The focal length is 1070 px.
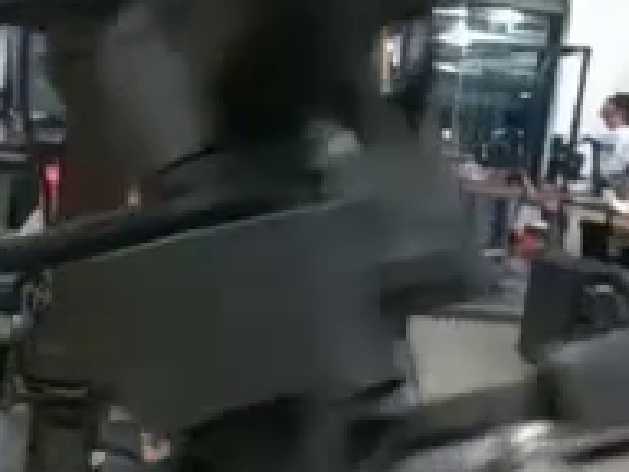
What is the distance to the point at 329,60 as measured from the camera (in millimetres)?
229

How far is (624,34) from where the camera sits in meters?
5.420

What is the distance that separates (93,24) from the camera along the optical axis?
0.254 metres

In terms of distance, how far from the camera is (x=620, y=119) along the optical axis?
5259 millimetres

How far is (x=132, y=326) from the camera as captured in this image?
219 mm

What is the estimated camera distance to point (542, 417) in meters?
0.225
